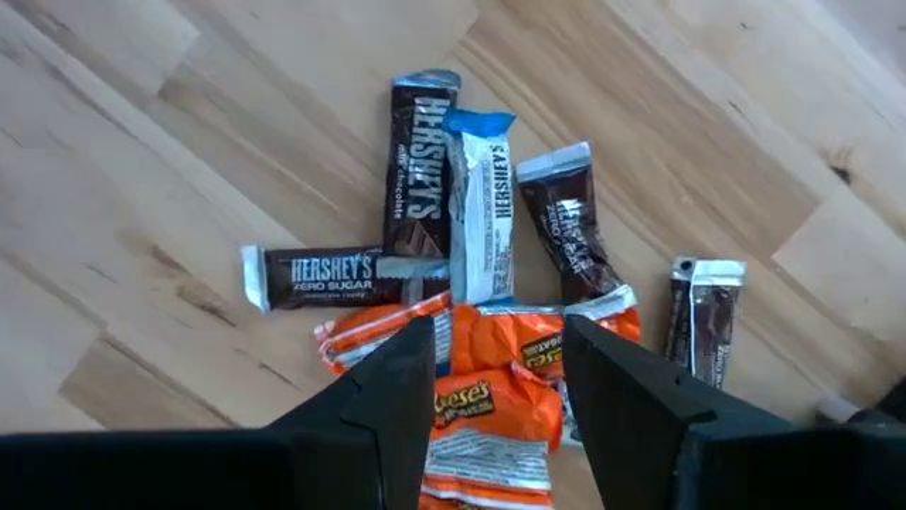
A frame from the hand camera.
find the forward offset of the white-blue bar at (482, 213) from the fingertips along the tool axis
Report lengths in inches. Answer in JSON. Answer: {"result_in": 3.4}
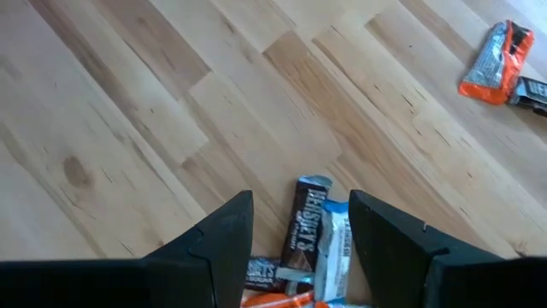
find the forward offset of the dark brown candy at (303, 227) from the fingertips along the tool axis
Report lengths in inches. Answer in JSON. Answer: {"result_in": 3.8}
